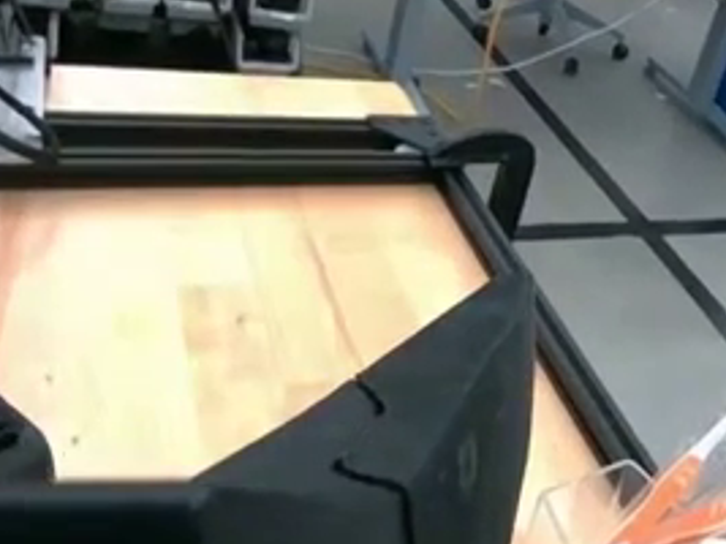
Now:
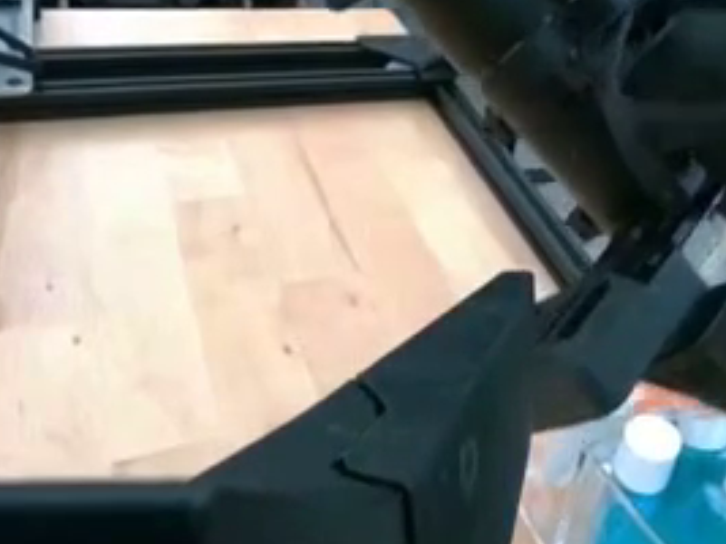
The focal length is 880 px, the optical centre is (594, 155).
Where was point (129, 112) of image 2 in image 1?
[136, 185]
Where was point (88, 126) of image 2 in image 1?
[94, 198]
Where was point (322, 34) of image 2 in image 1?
[332, 109]
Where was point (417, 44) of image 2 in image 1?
[426, 127]
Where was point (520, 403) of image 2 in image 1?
on the gripper
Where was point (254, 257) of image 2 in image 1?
[258, 353]
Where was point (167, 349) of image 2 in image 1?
[168, 455]
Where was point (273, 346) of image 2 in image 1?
hidden
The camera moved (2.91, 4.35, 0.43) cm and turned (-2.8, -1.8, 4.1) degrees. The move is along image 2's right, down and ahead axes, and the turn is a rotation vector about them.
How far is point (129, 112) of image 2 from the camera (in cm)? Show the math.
Match in image 1: (136, 185)
Lens distortion: small
Corrected for the turn = (136, 185) rotated by (2.8, 1.8, -4.1) degrees = (173, 173)
Shift in y = 173 - 112 = 61 px
Pixels from centre = 173 - 155 = 18 px
Depth = (focal length * move down - pixels from centre * move ahead) / shift = (880 * 4.35 - 18 * 0.43) / 61 = (3828 - 7.74) / 61 = 3820.26 / 61 = 62.6 cm
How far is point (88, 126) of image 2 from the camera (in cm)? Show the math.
Match in image 1: (94, 198)
Lens distortion: small
Corrected for the turn = (94, 198) rotated by (2.8, 1.8, -4.1) degrees = (134, 189)
Shift in y = 189 - 126 = 63 px
Pixels from centre = 189 - 155 = 34 px
Depth = (focal length * move down - pixels from centre * move ahead) / shift = (880 * 4.35 - 34 * 0.43) / 63 = (3828 - 14.62) / 63 = 3813.38 / 63 = 60.5 cm
